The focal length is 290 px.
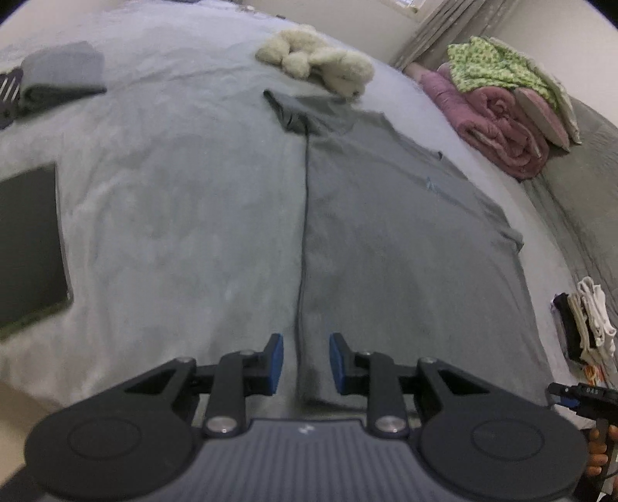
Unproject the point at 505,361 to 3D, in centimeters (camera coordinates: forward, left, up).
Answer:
(30.0, -26.0, -11.2)

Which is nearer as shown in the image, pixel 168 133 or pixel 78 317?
pixel 78 317

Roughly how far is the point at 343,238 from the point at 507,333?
0.925 feet

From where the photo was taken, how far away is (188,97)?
0.33m

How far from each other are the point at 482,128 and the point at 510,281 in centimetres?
81.2

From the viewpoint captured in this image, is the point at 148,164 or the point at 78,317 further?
the point at 148,164

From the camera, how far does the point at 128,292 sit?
17.6 centimetres

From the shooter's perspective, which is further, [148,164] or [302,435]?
[148,164]

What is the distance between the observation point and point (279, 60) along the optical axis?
52.3cm

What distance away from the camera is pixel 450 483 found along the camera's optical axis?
0.04 m

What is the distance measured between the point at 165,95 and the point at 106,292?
0.30 metres

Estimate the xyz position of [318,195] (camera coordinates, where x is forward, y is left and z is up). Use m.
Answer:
(0.309, -0.016, 0.086)

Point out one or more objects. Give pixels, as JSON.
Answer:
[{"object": "dark tablet", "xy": [29, 247]}]

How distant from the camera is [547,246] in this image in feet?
2.40

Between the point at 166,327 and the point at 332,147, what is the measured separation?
335 millimetres

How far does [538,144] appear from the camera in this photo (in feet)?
2.88

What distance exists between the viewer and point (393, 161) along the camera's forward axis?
0.46 m

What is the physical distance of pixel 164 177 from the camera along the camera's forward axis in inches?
9.44
